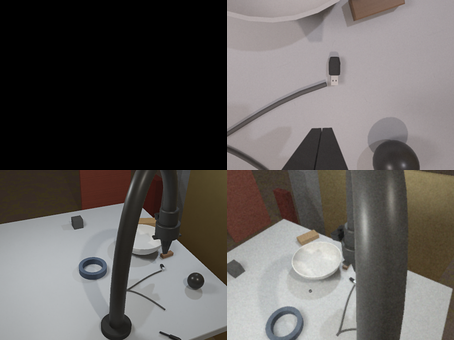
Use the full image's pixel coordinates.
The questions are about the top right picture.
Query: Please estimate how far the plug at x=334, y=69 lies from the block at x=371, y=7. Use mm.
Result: 73
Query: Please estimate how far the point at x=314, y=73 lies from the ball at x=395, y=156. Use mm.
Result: 134
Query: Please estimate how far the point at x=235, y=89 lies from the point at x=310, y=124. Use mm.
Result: 99
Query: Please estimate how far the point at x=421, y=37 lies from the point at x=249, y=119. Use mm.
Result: 226
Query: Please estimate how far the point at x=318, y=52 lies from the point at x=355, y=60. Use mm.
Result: 43
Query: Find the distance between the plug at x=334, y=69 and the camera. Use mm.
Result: 177
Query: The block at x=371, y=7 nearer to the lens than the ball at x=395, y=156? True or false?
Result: true
